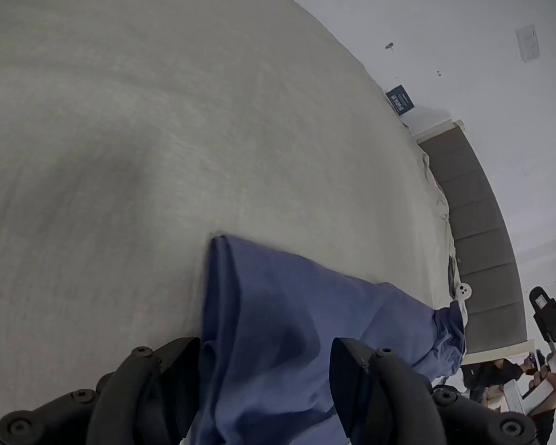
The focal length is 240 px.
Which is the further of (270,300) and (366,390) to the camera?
(270,300)

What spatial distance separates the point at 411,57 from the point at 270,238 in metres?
1.220

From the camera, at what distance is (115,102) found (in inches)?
3.91

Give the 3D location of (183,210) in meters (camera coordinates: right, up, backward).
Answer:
(-0.048, 0.006, -0.114)

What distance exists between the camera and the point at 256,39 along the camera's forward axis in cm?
23.1

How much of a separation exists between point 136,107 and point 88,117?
29mm

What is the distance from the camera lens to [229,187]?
0.141m

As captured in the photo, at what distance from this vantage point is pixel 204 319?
4.24 inches

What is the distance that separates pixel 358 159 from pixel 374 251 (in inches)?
5.18

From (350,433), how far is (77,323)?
122 millimetres

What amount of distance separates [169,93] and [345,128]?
0.267m

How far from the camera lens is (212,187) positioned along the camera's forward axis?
0.433 ft

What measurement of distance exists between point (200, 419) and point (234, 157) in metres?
0.153

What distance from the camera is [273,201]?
16.5 centimetres

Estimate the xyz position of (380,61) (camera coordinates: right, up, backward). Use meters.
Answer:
(0.479, 0.753, -0.891)

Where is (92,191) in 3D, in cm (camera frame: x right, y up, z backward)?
(-8.1, 1.5, -8.4)

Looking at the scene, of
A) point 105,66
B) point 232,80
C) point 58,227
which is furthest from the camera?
point 232,80

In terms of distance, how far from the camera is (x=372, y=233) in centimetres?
28.1

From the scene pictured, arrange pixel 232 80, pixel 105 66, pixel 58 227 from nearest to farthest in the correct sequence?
pixel 58 227 → pixel 105 66 → pixel 232 80

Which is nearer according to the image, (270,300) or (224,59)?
(270,300)

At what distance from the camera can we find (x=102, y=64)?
9.6cm

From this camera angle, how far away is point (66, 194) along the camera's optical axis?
0.074m

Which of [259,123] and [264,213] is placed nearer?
[264,213]
